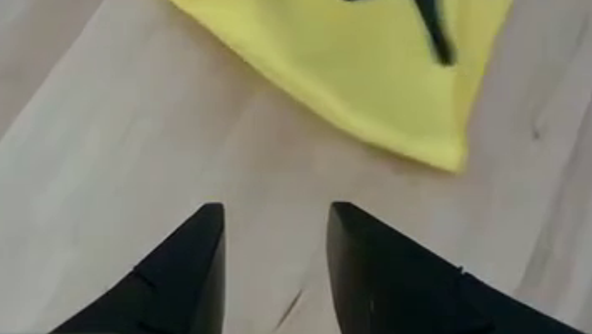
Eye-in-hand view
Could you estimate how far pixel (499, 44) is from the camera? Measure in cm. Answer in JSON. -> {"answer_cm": 46.2}
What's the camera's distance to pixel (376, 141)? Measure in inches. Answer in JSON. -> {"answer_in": 16.1}
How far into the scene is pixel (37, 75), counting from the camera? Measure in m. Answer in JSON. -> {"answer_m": 0.380}
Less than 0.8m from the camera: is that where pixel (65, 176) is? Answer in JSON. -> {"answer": true}
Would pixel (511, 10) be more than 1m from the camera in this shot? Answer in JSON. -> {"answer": false}
